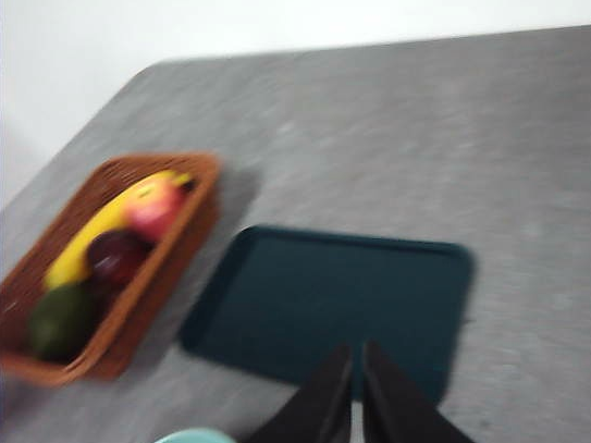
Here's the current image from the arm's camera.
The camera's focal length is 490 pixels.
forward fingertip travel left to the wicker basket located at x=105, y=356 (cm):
27.9
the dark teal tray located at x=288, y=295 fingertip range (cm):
36.5
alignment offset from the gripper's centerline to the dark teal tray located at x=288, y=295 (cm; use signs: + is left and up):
6.5, -15.3
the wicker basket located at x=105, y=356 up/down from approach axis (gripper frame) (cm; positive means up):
-19.1
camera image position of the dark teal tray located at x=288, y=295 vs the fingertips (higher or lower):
higher
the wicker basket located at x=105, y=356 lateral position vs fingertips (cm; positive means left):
22.9
